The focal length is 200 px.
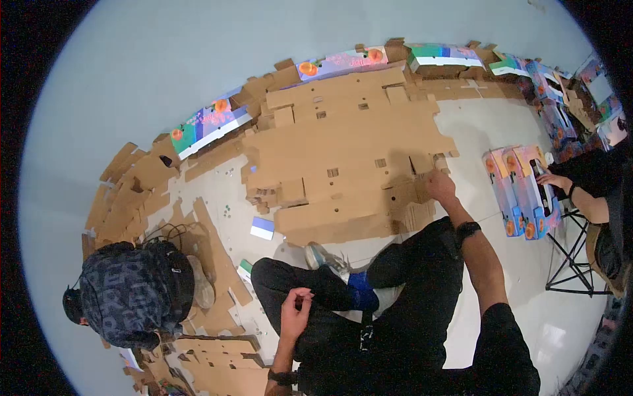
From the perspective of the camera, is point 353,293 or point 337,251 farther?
point 337,251

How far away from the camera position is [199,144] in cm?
82.2

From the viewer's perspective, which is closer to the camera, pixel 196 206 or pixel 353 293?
pixel 353 293

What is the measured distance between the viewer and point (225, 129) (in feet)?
2.648

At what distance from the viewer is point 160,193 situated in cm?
101.2

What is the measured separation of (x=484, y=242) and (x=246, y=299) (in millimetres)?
922

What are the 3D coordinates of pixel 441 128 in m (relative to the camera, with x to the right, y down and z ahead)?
(0.569, -0.405, 0.845)

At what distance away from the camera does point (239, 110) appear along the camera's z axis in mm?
804

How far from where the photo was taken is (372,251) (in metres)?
0.768

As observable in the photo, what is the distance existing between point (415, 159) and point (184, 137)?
1.072 meters

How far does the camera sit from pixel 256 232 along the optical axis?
0.855 meters

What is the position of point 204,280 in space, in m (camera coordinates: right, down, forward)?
(-0.598, 0.345, 0.807)

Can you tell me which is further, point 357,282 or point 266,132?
point 266,132

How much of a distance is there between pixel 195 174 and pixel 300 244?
756mm

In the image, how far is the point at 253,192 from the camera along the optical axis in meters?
0.762

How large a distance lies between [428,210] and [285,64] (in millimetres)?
840

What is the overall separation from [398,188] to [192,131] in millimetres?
973

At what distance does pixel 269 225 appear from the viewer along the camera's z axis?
2.804 feet

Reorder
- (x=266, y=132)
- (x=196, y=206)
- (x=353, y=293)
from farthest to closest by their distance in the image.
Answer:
(x=196, y=206) > (x=266, y=132) > (x=353, y=293)

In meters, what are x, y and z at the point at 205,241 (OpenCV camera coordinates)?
(-0.623, 0.162, 0.891)

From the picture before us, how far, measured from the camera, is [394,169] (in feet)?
2.281

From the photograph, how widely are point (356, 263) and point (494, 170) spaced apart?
0.766 m

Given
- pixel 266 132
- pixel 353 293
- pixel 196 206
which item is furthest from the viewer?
pixel 196 206
